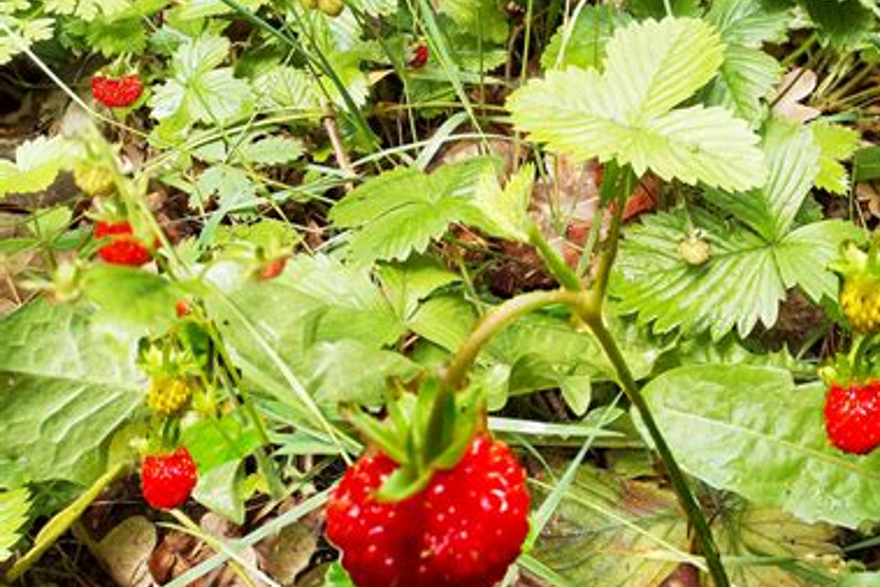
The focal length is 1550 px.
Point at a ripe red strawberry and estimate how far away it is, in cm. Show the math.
Location: (433, 527)
Opposite edges: (342, 551), (530, 502)
Size in pixels = √((530 − 342)² + (551 − 502)²) = 194 px
True size ≈ 1.4 cm
Distance = focal length × true size ÷ size in pixels = 1550 × 1.4 ÷ 194 = 11.2 cm
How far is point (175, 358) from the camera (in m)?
0.153
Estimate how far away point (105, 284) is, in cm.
11.1
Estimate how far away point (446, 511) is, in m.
0.111
